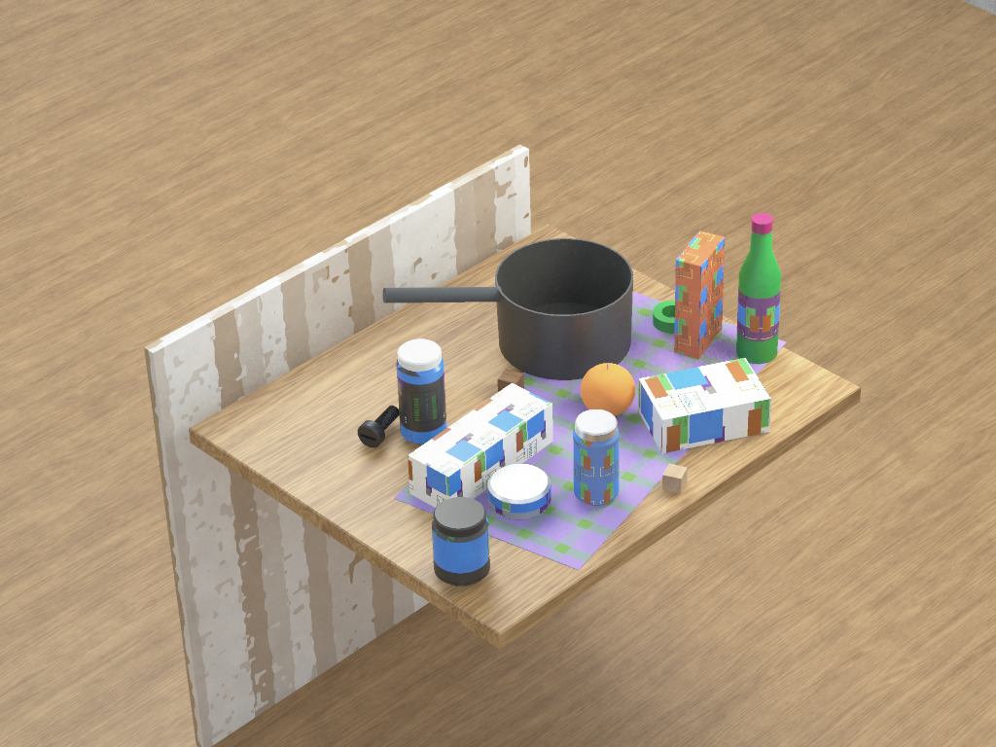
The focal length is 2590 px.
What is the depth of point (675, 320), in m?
3.743
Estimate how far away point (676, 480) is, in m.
3.505
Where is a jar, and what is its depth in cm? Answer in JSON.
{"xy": [595, 457], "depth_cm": 344.3}
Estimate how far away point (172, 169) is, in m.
5.485
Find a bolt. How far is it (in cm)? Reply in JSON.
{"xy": [377, 427], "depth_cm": 359.7}
